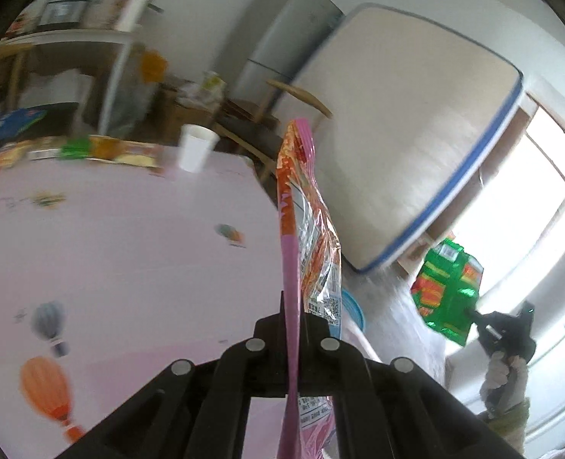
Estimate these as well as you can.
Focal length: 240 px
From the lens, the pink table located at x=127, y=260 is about 0.24 m away.
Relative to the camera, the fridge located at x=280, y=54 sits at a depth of 1.54 m.
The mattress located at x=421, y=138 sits 1.09 m from the camera.
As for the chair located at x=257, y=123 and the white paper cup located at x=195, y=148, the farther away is the chair.
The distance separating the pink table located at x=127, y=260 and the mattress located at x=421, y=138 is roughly 1.41 m.
